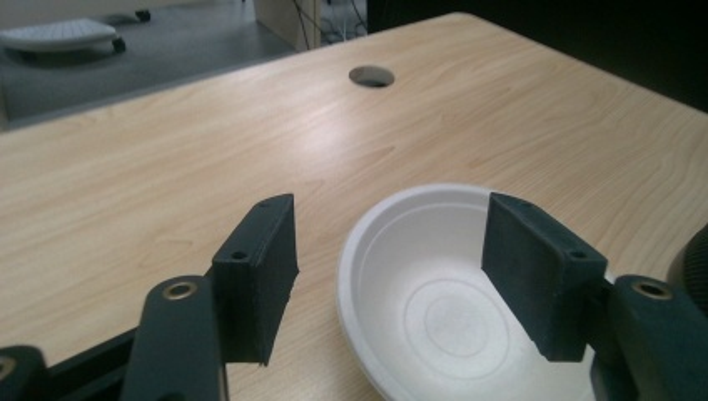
**Question:** In this image, which is closer: pixel (438,373) or pixel (648,351)? Answer in a sentence.
**Answer:** Pixel (648,351) is closer.

**Question:** Is pixel (331,249) more than 430 mm from where the picture was taken? Answer yes or no.
**Answer:** No.

**Question:** which is nearer, pixel (156,22) or pixel (54,52)
Tell me briefly.
**Answer:** Closer: pixel (54,52)

**Question:** What is the distance between the camera and pixel (506,218) (mm)? No need to be exact. Answer in a sentence.
**Answer:** I'd say 93 mm.

**Question:** How distant is pixel (438,373) from pixel (648,351) (mm)? No need to be exact. Answer in a sentence.
**Answer:** The distance is about 144 mm.

**Question:** Estimate the distance between the camera and pixel (601,137). (in mm) No need to be exact. Tell me briefly.
**Answer:** Maybe 336 mm.

